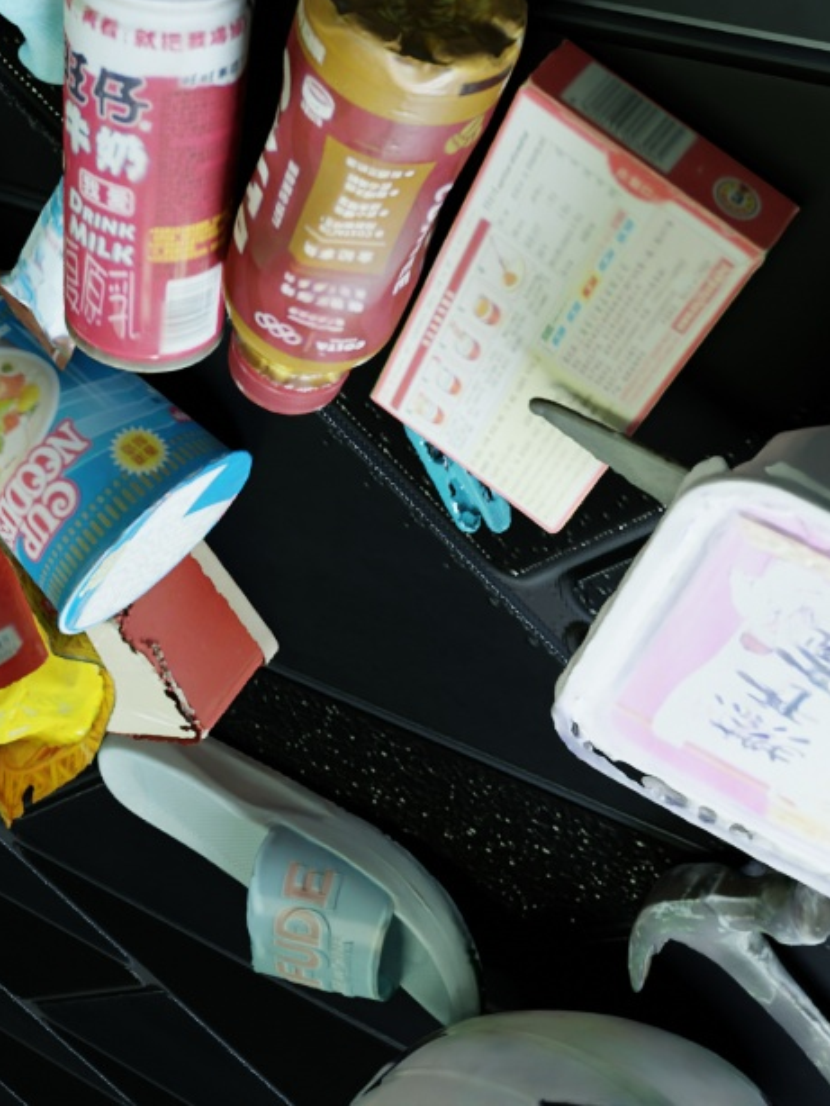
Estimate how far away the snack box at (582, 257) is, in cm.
48.5
